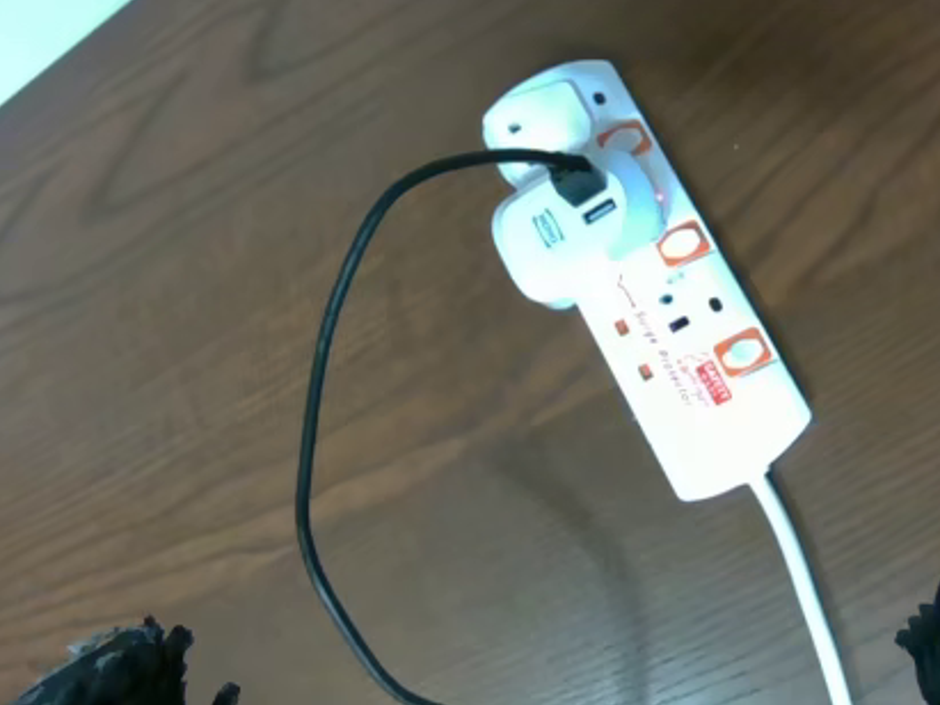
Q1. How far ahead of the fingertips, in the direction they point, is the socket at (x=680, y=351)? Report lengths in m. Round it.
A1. 0.22 m

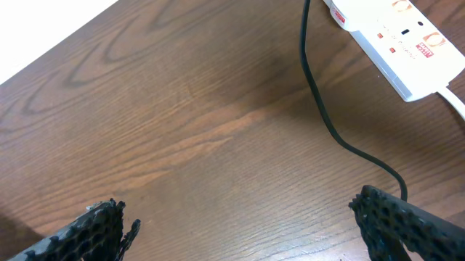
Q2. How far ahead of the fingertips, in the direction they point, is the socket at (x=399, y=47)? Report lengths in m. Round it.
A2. 0.20 m

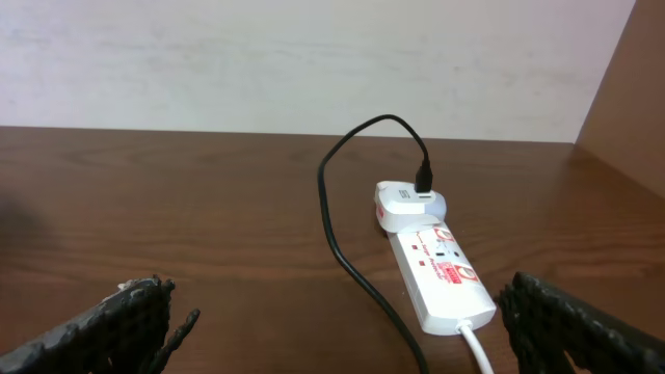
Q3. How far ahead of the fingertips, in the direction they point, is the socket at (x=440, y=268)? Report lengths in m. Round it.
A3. 0.18 m

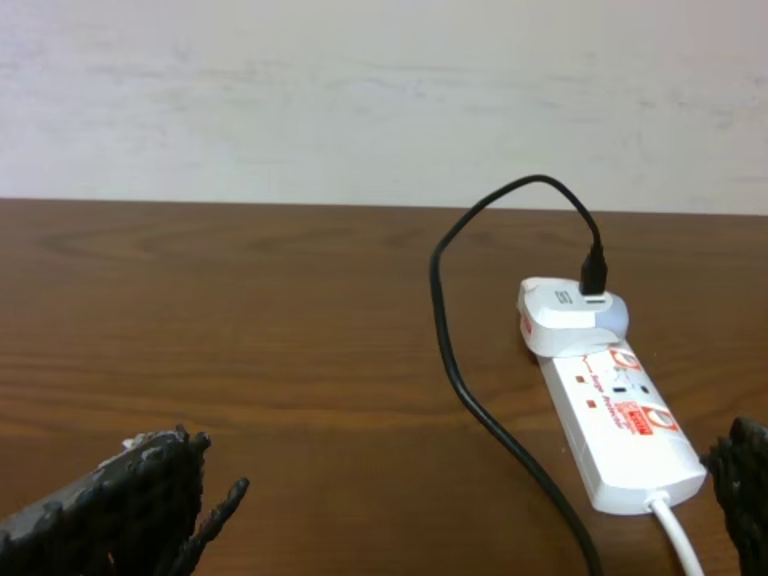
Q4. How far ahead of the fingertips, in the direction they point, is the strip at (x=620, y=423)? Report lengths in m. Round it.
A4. 0.17 m

